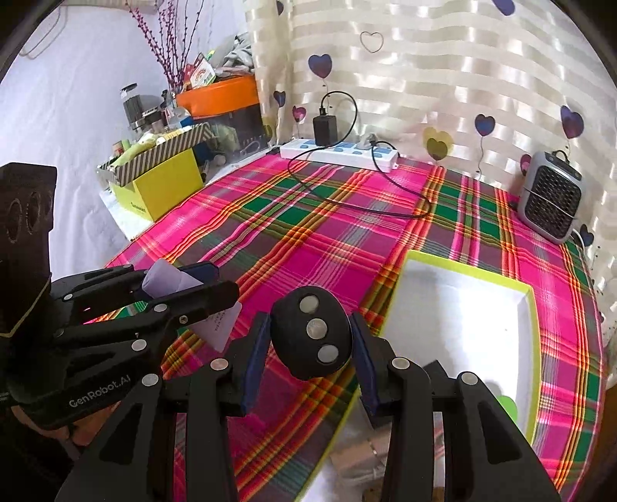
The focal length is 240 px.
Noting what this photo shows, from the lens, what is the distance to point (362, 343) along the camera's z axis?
9.2 centimetres

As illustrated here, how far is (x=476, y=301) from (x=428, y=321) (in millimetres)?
63

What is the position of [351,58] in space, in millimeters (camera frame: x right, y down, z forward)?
(92, -418, 358)

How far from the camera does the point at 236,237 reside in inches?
12.47

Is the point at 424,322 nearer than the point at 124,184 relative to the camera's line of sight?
Yes

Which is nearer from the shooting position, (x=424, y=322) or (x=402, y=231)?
(x=424, y=322)

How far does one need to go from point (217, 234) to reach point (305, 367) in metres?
0.271

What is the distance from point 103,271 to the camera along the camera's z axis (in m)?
0.126

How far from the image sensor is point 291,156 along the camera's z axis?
49.7 centimetres

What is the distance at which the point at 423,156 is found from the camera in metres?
0.426

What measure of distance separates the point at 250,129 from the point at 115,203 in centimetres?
47.2

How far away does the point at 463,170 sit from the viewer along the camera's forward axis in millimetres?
388

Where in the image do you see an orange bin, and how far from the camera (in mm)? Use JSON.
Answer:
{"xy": [218, 95], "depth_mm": 402}

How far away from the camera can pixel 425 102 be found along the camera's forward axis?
13.38 inches

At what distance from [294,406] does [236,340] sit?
0.105m

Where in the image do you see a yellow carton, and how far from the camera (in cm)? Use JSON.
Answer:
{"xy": [166, 189], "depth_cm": 38.9}

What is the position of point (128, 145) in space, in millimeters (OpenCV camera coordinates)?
(-674, -429, 633)

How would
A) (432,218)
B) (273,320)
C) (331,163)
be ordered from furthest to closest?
1. (331,163)
2. (432,218)
3. (273,320)

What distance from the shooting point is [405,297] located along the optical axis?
8.47 inches
